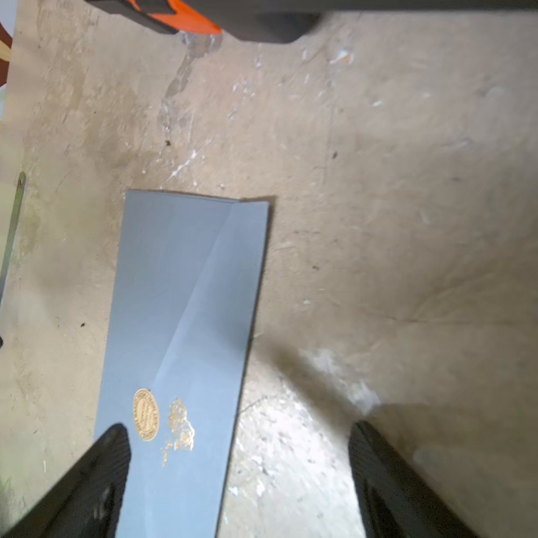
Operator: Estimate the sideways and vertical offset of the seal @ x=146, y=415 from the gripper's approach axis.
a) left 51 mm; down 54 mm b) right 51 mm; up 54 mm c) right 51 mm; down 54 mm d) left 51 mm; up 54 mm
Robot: a
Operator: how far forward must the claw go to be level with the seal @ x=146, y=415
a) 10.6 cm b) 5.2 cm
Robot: b
